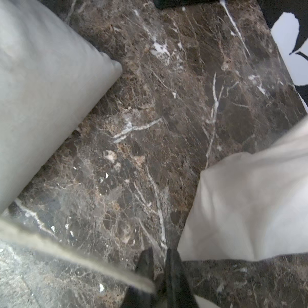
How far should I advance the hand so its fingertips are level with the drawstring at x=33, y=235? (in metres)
approx. 0.060 meters
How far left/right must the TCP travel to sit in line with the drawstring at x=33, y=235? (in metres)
0.127 meters left
